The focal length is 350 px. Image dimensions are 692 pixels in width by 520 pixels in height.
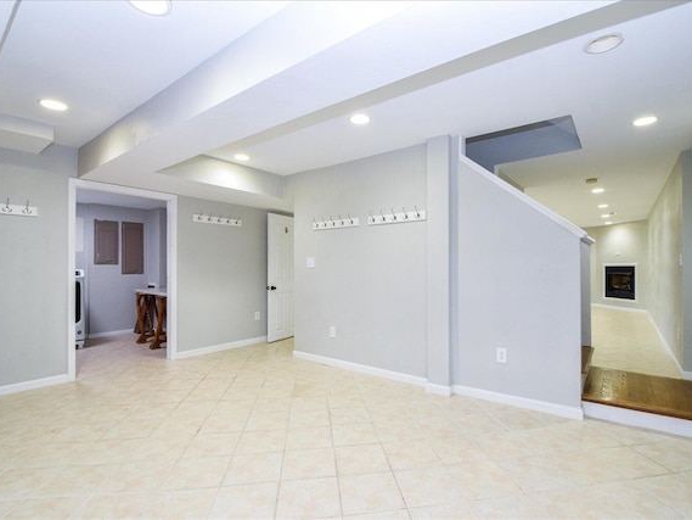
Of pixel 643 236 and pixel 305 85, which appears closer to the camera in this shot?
pixel 305 85

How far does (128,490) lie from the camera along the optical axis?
1.89m

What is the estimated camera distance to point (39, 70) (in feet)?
7.17

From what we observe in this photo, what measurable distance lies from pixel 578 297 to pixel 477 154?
2175 millimetres

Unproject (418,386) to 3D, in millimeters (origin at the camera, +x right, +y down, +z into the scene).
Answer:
(707, 1220, 3376)

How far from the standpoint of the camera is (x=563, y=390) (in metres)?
2.70

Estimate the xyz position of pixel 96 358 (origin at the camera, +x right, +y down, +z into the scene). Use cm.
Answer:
(-321, 127, 462)

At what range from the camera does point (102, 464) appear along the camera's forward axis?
2.12 metres

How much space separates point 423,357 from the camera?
3.39 m

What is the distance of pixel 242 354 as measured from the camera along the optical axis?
467 cm

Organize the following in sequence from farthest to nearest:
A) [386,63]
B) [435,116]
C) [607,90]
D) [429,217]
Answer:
[429,217]
[435,116]
[607,90]
[386,63]

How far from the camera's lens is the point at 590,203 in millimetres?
6088

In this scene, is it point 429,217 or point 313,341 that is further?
point 313,341

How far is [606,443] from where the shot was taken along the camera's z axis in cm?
226

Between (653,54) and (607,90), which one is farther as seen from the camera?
(607,90)

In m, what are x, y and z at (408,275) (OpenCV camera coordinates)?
(0.62, 0.16, 3.49)

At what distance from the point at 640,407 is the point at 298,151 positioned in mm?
3577

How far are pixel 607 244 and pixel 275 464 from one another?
10.4 meters

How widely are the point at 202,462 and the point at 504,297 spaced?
8.29 ft

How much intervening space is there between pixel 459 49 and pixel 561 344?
232 cm

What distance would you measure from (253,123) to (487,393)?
284 cm

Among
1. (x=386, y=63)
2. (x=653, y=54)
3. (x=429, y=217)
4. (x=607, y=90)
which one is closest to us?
(x=386, y=63)

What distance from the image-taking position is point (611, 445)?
2.24 m
